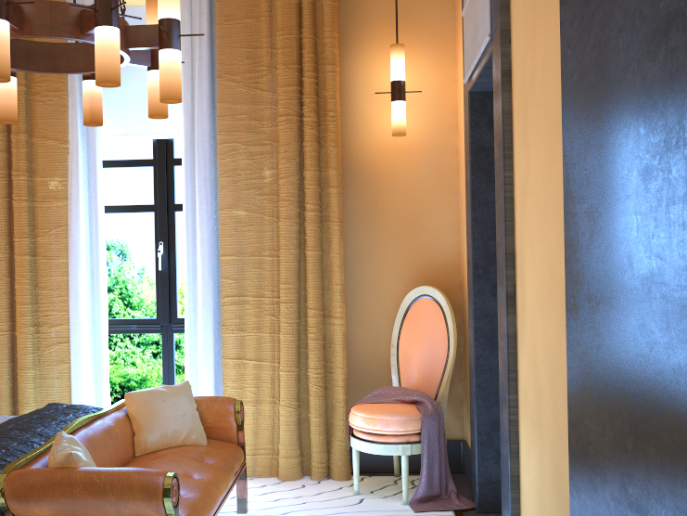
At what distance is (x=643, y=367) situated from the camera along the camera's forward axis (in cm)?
99

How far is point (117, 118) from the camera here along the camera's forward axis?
5344 mm

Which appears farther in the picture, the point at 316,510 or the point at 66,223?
the point at 66,223

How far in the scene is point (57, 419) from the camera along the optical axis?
3747 millimetres

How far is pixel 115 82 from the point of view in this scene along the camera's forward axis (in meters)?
2.84

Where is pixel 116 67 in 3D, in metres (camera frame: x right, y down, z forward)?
(-0.79, -0.67, 2.85)

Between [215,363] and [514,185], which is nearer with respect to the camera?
[514,185]

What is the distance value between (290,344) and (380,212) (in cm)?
98

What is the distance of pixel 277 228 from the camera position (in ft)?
16.2

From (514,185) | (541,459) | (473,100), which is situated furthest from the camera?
(473,100)

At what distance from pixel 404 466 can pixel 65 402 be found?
7.04 feet

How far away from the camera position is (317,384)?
4854 millimetres

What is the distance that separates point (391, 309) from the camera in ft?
16.6

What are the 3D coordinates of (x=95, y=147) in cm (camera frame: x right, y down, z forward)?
(-154, -68, 503)

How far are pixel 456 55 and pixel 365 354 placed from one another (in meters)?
1.91

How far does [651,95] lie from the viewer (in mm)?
946

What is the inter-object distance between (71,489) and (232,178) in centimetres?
254

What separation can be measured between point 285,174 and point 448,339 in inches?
53.2

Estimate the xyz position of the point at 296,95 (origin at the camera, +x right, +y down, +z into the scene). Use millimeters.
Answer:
(-281, -964, 4866)

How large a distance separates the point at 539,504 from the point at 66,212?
3401mm

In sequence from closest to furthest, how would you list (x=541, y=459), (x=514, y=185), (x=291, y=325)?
(x=541, y=459) < (x=514, y=185) < (x=291, y=325)

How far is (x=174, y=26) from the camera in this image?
3.17 m

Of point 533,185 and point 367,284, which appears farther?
point 367,284
